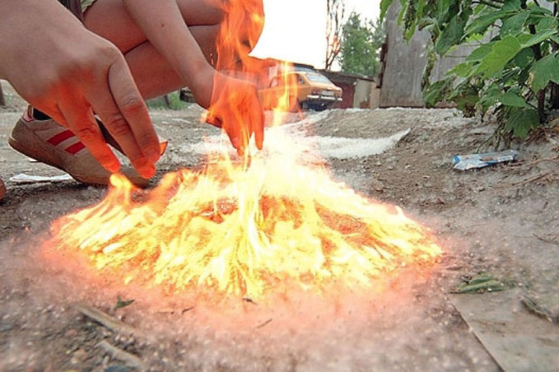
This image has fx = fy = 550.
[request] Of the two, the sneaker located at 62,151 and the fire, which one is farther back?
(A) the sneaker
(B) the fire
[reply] A
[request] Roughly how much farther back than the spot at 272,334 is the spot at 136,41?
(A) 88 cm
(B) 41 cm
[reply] B
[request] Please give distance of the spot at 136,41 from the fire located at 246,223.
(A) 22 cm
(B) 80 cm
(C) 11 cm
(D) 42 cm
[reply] D
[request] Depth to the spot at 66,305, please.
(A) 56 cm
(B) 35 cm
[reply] A
